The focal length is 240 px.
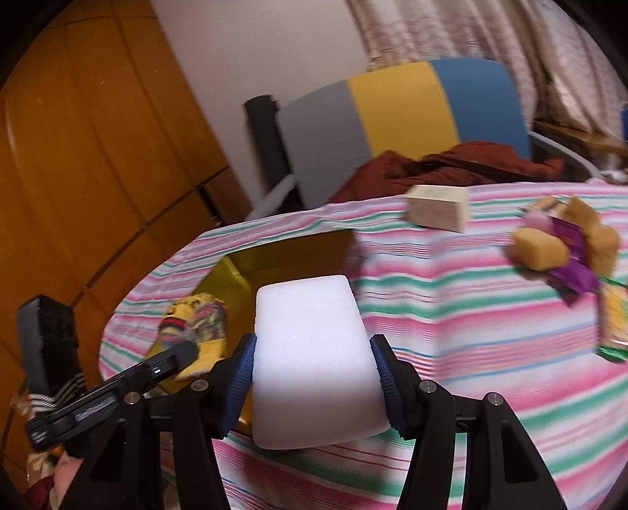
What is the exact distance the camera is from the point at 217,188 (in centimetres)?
124.7

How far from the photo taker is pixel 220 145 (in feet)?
4.223

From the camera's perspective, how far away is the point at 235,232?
0.675 m

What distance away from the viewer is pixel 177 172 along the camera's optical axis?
0.982 metres

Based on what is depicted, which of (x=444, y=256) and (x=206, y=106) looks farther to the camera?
(x=206, y=106)

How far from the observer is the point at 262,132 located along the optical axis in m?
1.055

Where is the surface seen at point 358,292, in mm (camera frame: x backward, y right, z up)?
(-290, 56, -21)

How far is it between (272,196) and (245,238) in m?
0.363

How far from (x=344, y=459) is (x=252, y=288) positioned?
0.312m

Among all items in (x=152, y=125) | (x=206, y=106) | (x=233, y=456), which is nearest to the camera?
(x=233, y=456)

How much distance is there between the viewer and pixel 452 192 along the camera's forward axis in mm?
292

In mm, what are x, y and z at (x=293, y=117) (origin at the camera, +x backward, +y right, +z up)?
(-924, -84, 710)

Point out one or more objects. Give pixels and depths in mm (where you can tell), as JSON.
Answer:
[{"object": "cream carton", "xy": [437, 212], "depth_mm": 310}, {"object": "white foam block", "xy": [309, 352], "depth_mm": 107}, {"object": "snack packet", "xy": [614, 321]}]

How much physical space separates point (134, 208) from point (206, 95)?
879 millimetres

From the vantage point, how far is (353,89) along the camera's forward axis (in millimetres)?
773

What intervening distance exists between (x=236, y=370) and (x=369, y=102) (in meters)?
1.040

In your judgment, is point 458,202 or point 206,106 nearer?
point 458,202

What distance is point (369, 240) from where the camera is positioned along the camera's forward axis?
1.170 ft
